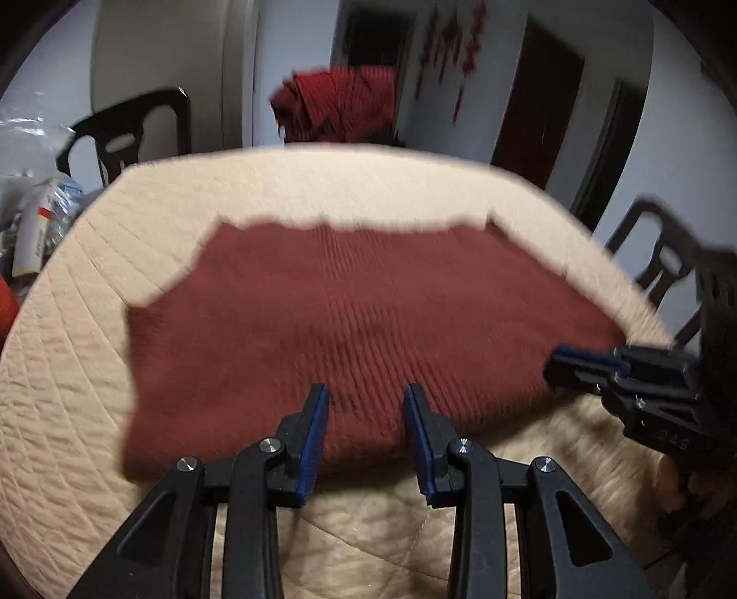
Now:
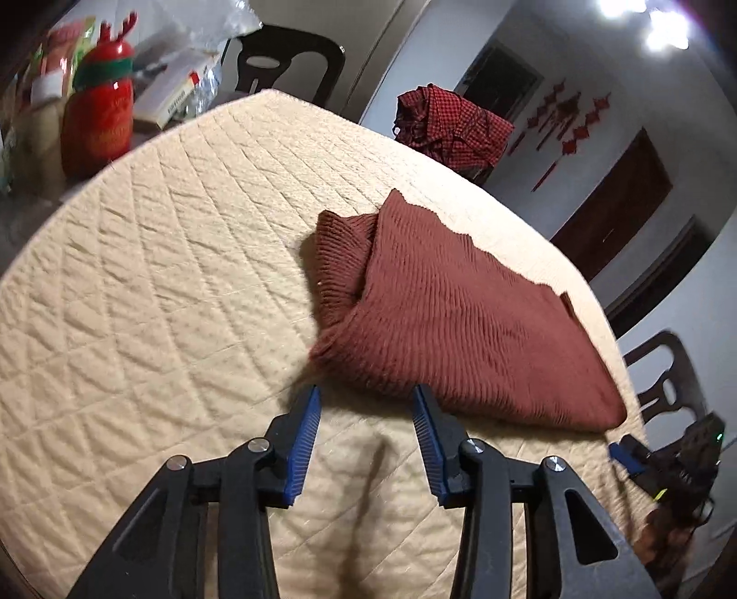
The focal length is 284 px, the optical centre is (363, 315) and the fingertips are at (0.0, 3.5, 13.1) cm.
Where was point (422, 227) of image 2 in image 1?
[249, 252]
